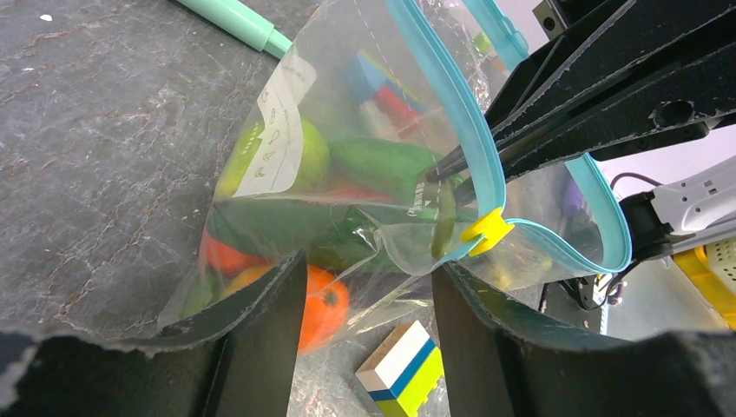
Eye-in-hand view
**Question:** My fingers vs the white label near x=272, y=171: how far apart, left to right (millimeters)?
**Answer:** left by 56

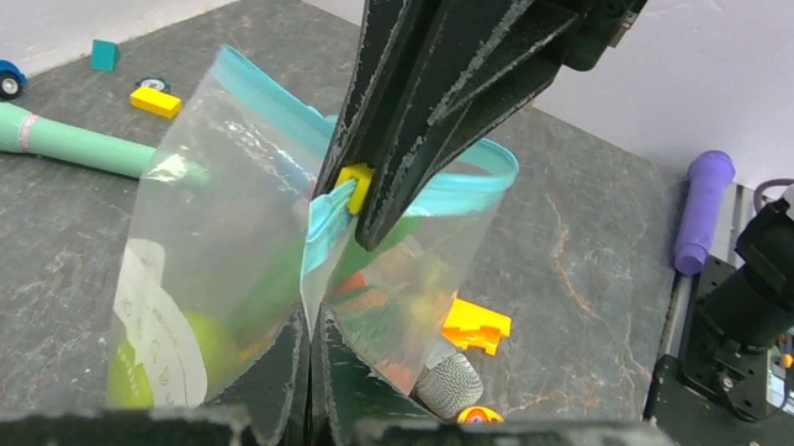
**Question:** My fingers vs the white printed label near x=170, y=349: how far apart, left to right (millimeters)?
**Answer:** left by 53

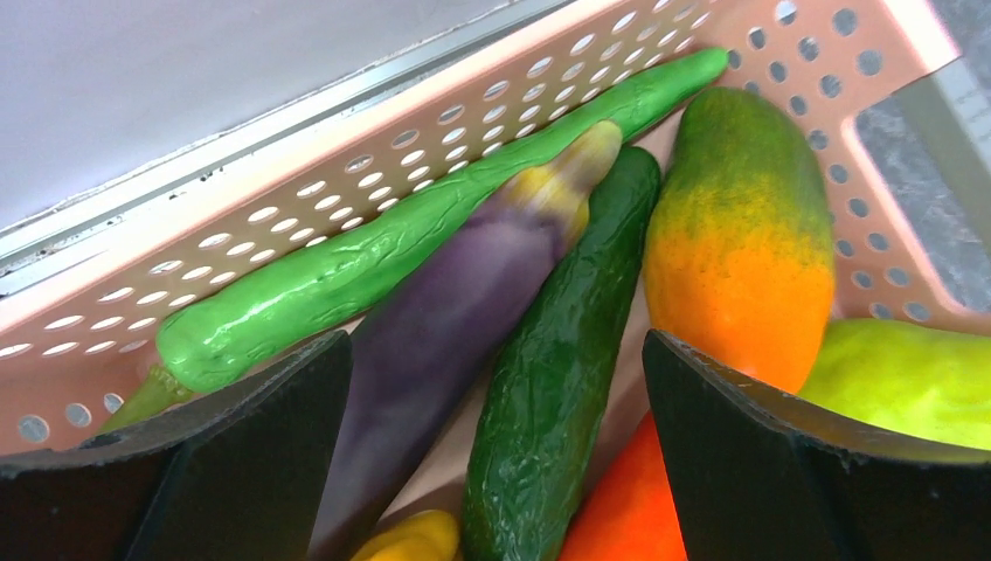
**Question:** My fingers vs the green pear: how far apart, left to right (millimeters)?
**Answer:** right by 123

